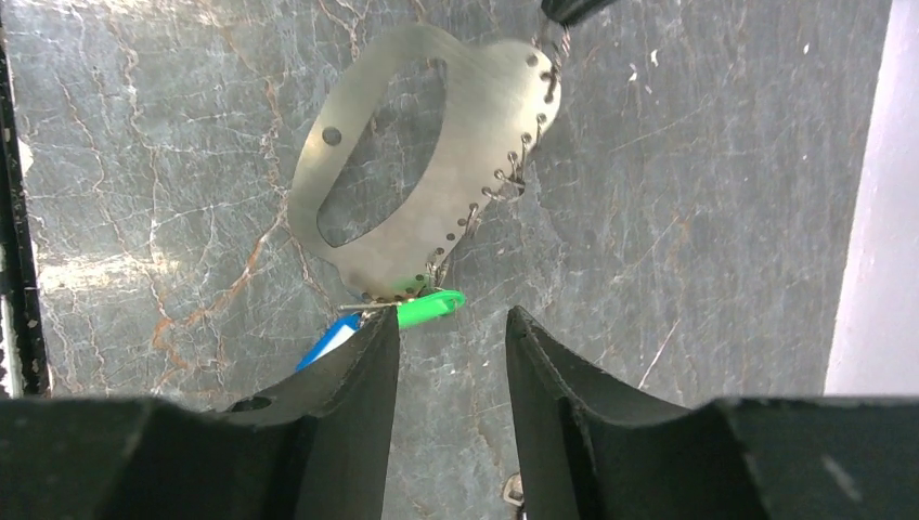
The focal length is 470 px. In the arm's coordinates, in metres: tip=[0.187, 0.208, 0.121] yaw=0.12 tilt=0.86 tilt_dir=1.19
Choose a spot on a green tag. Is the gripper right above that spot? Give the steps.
Green tag: pixel (430, 308)
Going straight down, the gripper lands at: (348, 263)
Offset right in the picture ≈ 0.035 m
Offset up in the picture ≈ -0.021 m
Picture right, in the arm's axes = (cos(yaw), sin(yaw)) = (cos(0.12), sin(0.12)) = (0.993, 0.120)
Picture up, in the arm's axes = (-sin(yaw), cos(yaw)) = (-0.120, 0.993)
Move = offset right × picture right + offset up × picture up = 0.035 × (0.993, 0.120) + (-0.021) × (-0.120, 0.993) = (0.037, -0.017) m
Target = tip + move = (0.187, 0.208) + (0.037, -0.017) = (0.224, 0.191) m
Length of the move = √(0.037² + (-0.017)²) = 0.041 m
Lined up (within 0.02 m)? 0.041 ≥ 0.02, so no
